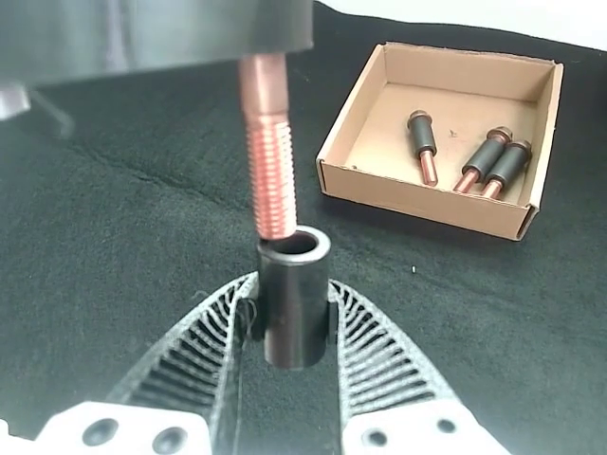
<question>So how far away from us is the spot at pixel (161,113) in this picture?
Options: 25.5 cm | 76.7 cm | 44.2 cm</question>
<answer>44.2 cm</answer>
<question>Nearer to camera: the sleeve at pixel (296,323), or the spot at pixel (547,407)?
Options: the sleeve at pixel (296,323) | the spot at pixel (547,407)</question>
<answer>the sleeve at pixel (296,323)</answer>
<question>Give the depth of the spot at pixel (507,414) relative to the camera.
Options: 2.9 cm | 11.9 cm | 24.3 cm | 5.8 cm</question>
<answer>24.3 cm</answer>
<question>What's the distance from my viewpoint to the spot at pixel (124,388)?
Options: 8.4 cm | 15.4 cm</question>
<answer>8.4 cm</answer>
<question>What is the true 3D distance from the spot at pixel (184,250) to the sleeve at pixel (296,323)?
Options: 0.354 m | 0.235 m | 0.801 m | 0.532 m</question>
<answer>0.235 m</answer>
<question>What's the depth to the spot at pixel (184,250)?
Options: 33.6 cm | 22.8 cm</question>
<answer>33.6 cm</answer>
